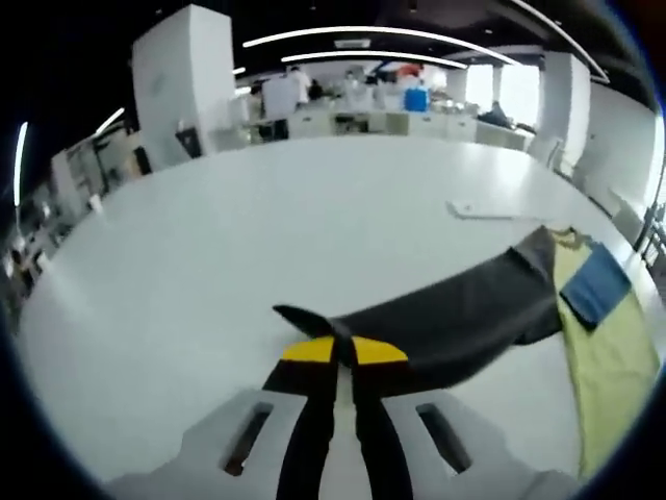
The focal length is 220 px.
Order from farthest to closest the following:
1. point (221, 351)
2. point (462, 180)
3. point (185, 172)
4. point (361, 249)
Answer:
point (185, 172) → point (462, 180) → point (361, 249) → point (221, 351)

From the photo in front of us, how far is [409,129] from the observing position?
5.997 feet

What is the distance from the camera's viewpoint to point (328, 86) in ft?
15.866

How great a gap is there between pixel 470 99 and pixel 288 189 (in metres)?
6.258

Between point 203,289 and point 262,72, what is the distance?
6.564 meters

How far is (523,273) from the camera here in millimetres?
212

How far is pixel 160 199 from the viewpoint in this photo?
0.511 m

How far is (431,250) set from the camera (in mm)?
267

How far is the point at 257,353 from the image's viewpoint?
0.568ft

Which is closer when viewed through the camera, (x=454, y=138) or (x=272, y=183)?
(x=272, y=183)

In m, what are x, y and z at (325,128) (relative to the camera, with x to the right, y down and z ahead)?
(-0.149, -1.082, 1.837)

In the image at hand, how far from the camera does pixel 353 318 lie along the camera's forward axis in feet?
0.647

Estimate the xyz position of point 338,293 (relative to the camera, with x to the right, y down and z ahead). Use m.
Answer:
(-0.003, 0.048, 0.225)

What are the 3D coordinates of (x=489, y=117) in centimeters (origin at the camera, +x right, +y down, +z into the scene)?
(169.4, -147.4, 178.6)

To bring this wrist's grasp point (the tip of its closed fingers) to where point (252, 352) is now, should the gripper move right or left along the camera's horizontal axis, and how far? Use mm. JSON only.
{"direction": "left", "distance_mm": 79}

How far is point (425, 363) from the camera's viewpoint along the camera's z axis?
0.152 metres

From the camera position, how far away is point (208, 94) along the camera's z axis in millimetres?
1562

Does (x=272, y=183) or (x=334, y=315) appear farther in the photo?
(x=272, y=183)

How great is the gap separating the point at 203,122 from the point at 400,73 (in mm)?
5207

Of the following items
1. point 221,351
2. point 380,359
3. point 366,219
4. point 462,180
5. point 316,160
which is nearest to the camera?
point 380,359

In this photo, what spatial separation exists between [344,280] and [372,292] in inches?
1.30

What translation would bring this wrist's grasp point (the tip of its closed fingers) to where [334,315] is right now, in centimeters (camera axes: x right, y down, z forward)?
(-0.4, 1.5, 8.0)

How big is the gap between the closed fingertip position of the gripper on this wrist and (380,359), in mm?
40

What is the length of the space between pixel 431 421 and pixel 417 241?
251mm

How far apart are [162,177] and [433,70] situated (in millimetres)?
6330

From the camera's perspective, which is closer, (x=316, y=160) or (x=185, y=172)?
(x=316, y=160)

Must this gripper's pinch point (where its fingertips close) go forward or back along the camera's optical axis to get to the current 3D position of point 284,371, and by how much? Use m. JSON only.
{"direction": "back", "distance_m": 0.044}
